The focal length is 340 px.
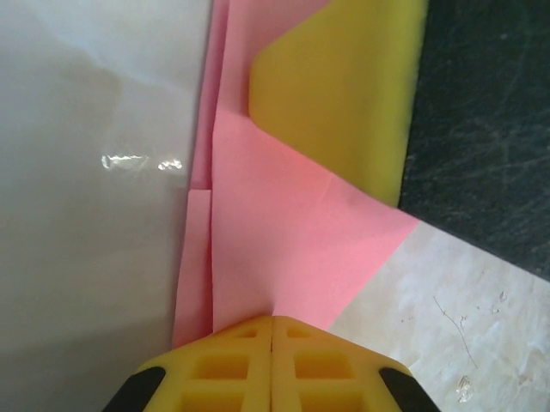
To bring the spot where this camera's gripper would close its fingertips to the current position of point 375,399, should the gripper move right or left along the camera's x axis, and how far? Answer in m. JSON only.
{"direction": "right", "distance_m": 0.016}

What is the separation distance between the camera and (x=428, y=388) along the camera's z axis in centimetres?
15.7

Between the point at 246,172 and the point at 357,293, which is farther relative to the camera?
the point at 357,293

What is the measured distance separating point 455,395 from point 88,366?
183 mm

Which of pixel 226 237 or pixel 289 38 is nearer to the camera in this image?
pixel 289 38

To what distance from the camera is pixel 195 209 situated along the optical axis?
0.257 feet

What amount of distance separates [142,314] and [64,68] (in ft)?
0.170

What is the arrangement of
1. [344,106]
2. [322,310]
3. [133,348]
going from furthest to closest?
1. [322,310]
2. [133,348]
3. [344,106]

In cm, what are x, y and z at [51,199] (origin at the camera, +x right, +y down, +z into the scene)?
(-4.1, -0.2, 6.2)

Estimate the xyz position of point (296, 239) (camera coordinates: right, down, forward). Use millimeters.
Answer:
(8, 9, 97)

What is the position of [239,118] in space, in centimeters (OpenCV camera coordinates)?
(-0.7, -2.2, 8.1)

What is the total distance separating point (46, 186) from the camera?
0.202 ft

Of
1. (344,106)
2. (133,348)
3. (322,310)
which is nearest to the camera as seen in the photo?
(344,106)

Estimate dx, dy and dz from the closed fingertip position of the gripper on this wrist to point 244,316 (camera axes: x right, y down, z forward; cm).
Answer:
(-0.7, -0.6, -0.4)

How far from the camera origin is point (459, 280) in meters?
0.160

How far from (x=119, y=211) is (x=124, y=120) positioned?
18 mm

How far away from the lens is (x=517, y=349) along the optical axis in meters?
0.224

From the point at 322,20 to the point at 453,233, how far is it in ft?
0.128

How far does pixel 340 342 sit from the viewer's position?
0.074 metres

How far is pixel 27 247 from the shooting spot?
0.201 feet

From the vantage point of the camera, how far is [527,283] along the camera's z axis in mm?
216

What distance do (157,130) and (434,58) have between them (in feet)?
0.175

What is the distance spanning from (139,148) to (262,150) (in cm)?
3.0

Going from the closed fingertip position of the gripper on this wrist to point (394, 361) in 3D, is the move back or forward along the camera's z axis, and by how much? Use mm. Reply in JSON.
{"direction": "back", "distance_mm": 27}

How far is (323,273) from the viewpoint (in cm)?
10.5

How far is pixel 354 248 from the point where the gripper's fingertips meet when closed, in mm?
39
